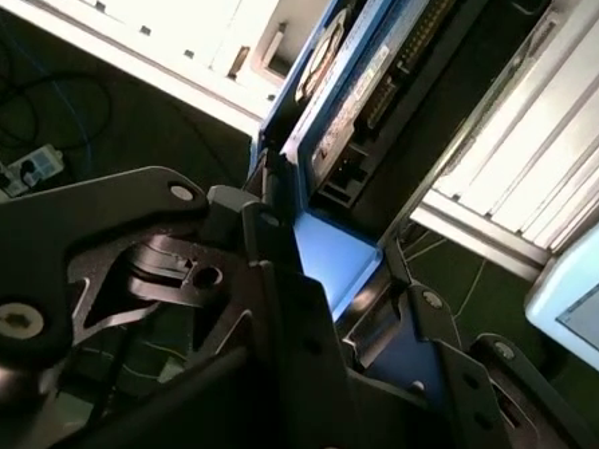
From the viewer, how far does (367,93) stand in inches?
4.99

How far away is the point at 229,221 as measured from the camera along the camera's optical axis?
114 millimetres

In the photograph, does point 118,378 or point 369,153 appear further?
point 118,378

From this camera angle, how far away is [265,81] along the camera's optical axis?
1.524ft

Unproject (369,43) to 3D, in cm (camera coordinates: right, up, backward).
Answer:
(1.8, 4.7, -14.0)

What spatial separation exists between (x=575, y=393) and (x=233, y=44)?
1.77 m

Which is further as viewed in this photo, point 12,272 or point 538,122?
point 538,122

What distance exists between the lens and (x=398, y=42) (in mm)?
122

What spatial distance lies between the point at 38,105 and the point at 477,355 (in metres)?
1.43

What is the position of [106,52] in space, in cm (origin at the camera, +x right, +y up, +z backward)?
(-16.4, 14.6, -45.2)

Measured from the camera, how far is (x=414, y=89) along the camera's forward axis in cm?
12.2

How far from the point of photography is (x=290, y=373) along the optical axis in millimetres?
75

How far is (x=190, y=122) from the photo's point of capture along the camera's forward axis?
4.418 feet

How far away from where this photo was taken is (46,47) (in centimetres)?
126.5

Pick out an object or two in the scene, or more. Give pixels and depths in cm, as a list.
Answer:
- thin grey-metal slab (359,70): 14.0 cm

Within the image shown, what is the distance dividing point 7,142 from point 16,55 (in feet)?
0.75

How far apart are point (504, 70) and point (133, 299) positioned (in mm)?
92

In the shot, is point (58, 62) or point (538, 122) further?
point (58, 62)
